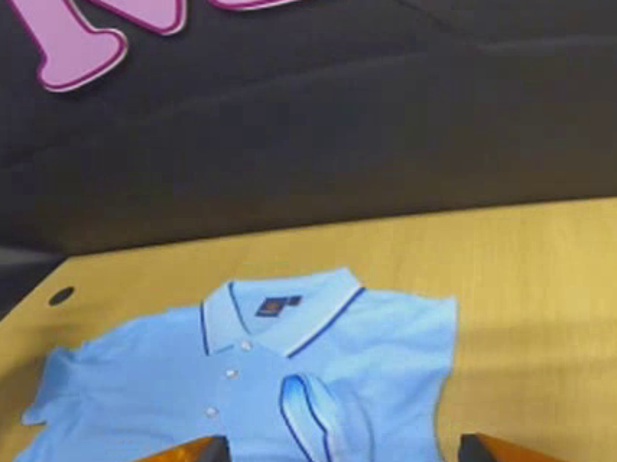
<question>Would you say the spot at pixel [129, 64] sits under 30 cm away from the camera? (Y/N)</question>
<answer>N.</answer>
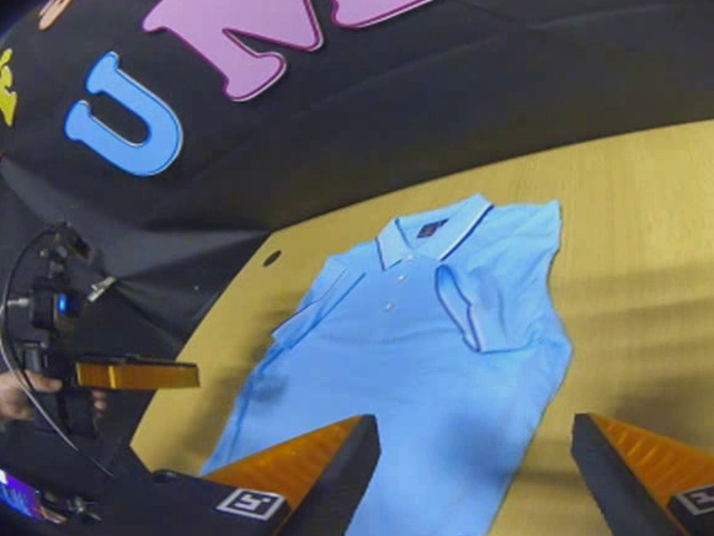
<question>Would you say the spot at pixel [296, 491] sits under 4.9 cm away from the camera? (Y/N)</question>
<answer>N.</answer>
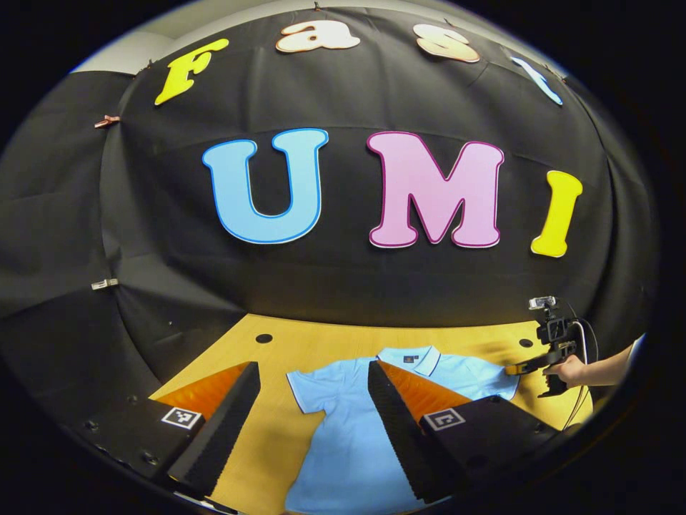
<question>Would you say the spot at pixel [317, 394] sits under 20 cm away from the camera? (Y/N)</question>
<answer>N.</answer>
